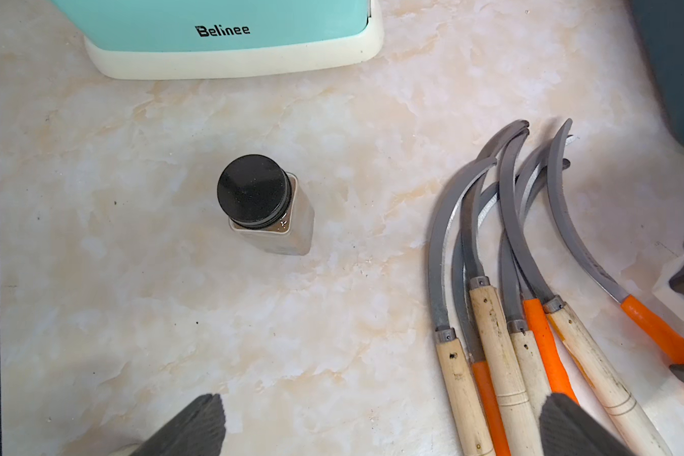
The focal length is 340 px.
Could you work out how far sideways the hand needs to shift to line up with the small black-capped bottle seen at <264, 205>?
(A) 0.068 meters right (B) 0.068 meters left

(B)

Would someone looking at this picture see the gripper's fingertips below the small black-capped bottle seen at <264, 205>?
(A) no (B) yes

(B)

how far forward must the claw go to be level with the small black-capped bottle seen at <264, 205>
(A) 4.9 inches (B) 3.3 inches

(A)

